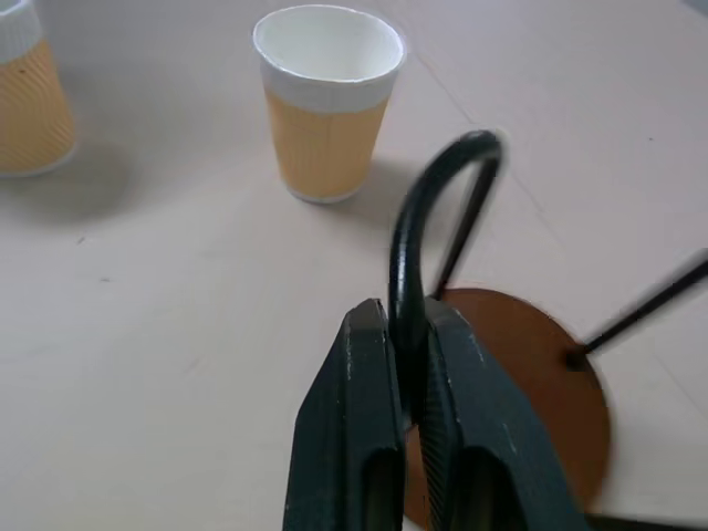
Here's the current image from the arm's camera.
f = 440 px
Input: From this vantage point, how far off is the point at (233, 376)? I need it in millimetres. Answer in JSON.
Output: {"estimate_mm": 199}
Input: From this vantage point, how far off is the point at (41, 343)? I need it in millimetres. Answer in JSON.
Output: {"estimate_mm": 196}
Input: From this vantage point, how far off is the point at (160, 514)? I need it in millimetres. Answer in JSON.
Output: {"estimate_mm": 163}
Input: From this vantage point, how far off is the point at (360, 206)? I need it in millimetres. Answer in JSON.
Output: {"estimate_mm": 271}
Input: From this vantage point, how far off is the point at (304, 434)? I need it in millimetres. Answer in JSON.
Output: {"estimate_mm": 64}
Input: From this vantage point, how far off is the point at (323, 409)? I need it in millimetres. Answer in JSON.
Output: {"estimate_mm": 66}
